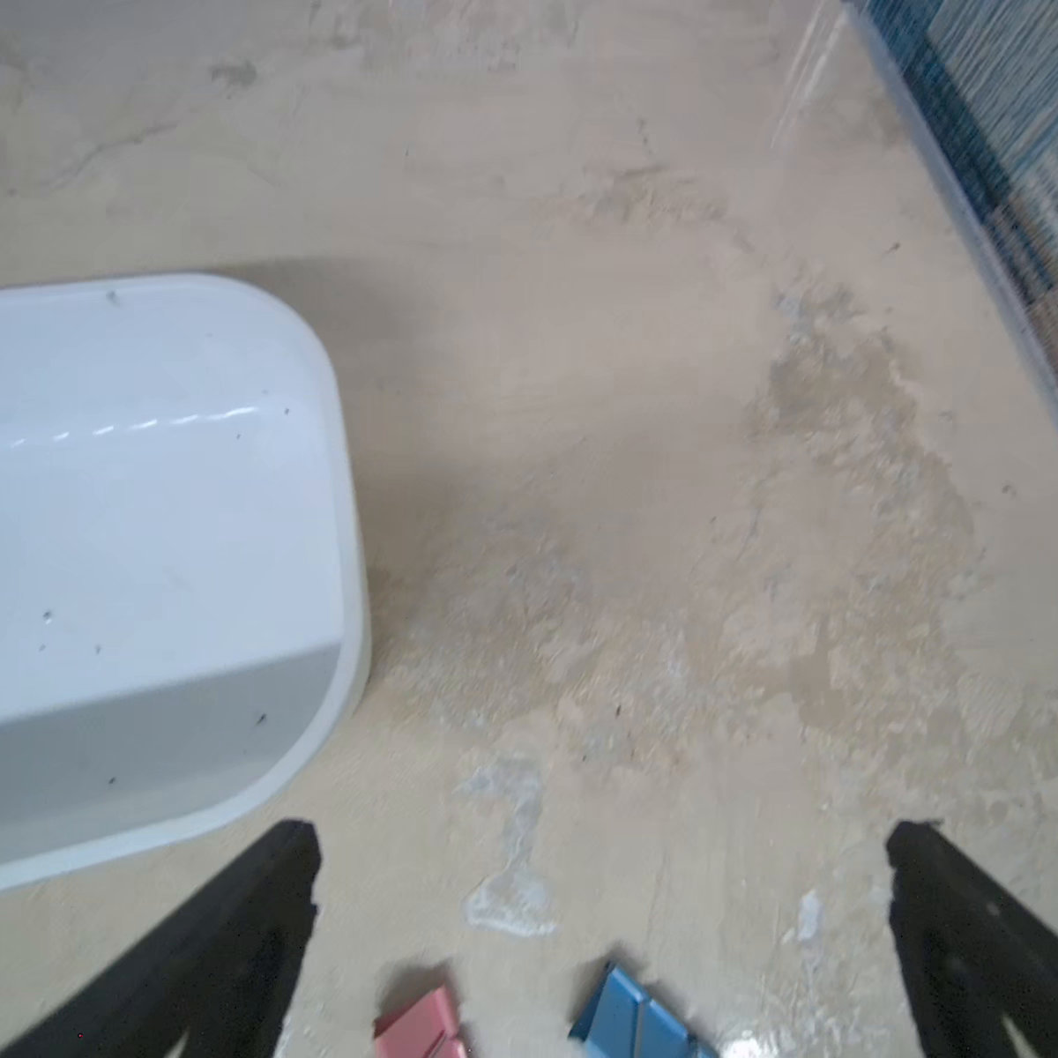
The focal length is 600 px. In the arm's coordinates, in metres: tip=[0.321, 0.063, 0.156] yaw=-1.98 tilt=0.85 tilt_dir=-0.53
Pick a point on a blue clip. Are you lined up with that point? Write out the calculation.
Blue clip: at (640, 1023)
Spot straight below the gripper: (558, 812)
Error right in the image ≈ 0.031 m
Error up in the image ≈ -0.064 m
Image right, in the arm's axes = (cos(yaw), sin(yaw)) = (cos(-1.98), sin(-1.98)) = (-0.398, -0.917)
Image up, in the arm's axes = (-sin(yaw), cos(yaw)) = (0.917, -0.398)
Move = error right * image right + error up * image up = 0.031 * (-0.398, -0.917) + (-0.064) * (0.917, -0.398) = (-0.071, -0.003) m
New position = tip + move = (0.321, 0.063) + (-0.071, -0.003) = (0.250, 0.060) m
Length of the move = sqrt((-0.071)^2 + (-0.003)^2) = 0.071 m
Lined up (within 0.02 m)? 0.071 >= 0.02, so no
